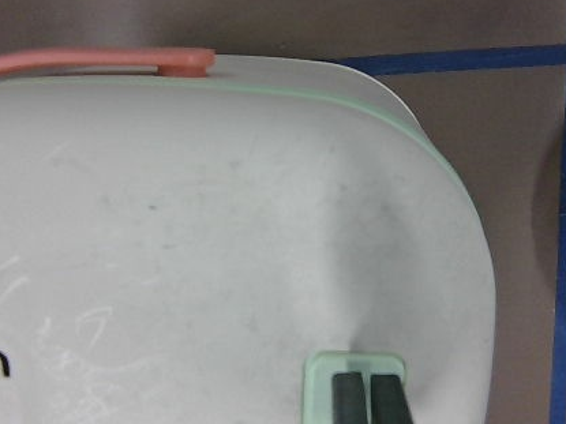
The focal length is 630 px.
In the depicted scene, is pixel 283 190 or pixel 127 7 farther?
pixel 127 7

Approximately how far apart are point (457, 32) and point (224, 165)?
19.6cm

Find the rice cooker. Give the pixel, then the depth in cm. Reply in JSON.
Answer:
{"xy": [177, 267], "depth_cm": 15.7}

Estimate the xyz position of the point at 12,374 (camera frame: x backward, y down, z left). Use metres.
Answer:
(-0.171, 0.042, 0.070)

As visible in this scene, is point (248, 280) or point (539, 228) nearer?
point (248, 280)

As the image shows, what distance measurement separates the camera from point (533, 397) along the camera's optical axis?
1.178 feet

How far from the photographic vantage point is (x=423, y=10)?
0.986 feet

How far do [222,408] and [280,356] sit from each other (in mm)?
21

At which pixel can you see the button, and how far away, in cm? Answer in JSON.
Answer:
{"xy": [352, 360], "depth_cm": 15.9}

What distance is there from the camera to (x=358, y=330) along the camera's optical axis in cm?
15.7

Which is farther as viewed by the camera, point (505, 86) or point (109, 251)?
point (505, 86)

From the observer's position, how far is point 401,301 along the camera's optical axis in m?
0.155

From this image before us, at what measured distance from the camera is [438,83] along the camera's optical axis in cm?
31.1

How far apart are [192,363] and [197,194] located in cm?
4.4

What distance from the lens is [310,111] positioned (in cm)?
15.7

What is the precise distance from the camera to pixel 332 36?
1.018 ft

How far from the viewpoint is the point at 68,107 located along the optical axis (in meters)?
0.161

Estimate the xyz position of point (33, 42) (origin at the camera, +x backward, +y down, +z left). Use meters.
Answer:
(-0.331, -0.088, 0.129)

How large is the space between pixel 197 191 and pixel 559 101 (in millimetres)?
226
